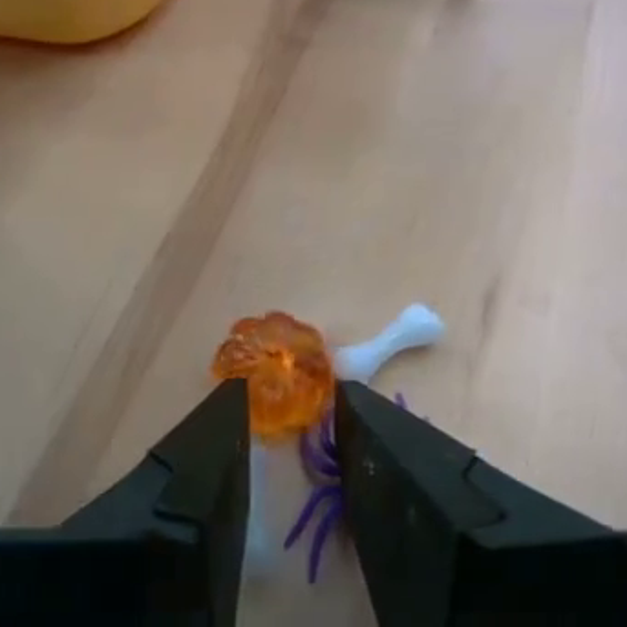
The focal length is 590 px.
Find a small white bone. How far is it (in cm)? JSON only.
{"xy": [415, 328], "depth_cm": 12.3}
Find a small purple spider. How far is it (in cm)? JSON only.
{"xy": [318, 454], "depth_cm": 11.3}
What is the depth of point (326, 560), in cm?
10.3
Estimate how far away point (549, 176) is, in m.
0.14
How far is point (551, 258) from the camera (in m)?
0.13
